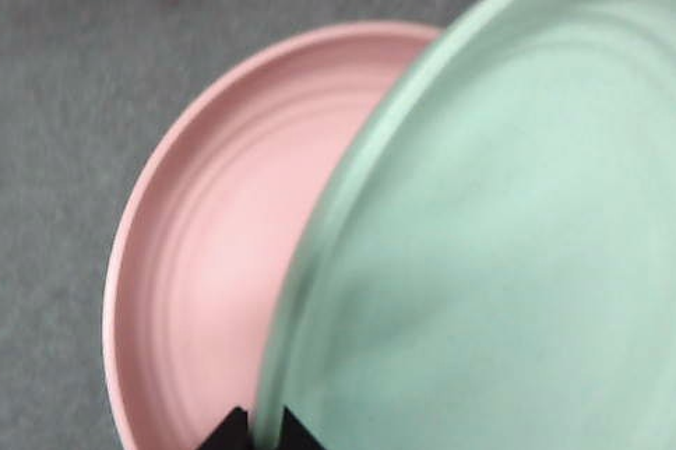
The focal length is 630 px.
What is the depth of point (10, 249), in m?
0.209
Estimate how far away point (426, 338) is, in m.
0.140
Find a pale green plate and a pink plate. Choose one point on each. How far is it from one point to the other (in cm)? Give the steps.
Pale green plate: at (483, 336), depth: about 14.8 cm
Pink plate: at (228, 187), depth: about 22.5 cm
Offset in the image plane: about 7.8 cm
Depth offset = 22.5 - 14.8 = 7.7 cm
Straight-line distance = sqrt(offset in the image plane^2 + depth offset^2) = sqrt(7.8^2 + 7.7^2) = 11.0 cm
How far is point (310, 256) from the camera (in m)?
0.100
